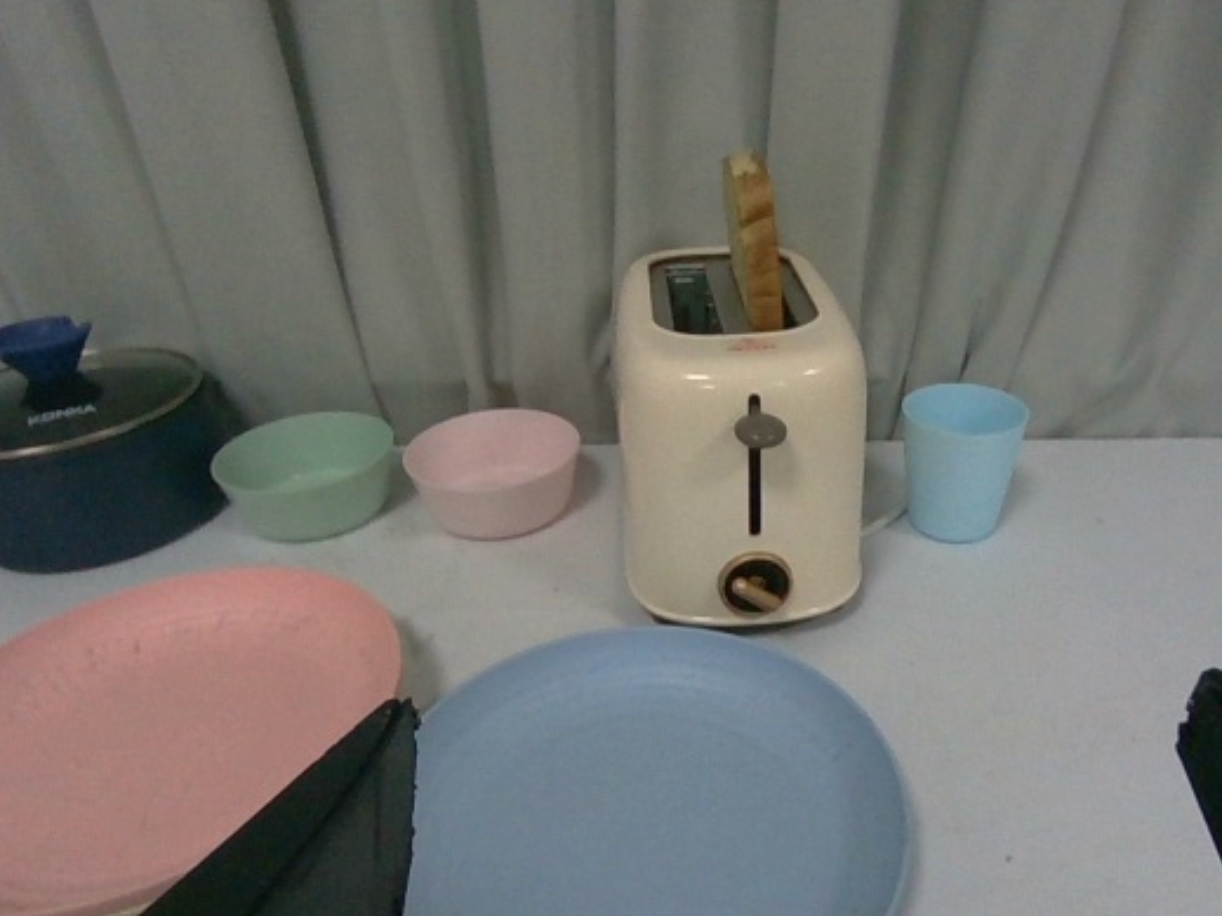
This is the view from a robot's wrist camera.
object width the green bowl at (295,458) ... 11.2 centimetres
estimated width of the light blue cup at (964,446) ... 6.5 centimetres
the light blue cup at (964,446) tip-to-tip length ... 10.2 centimetres
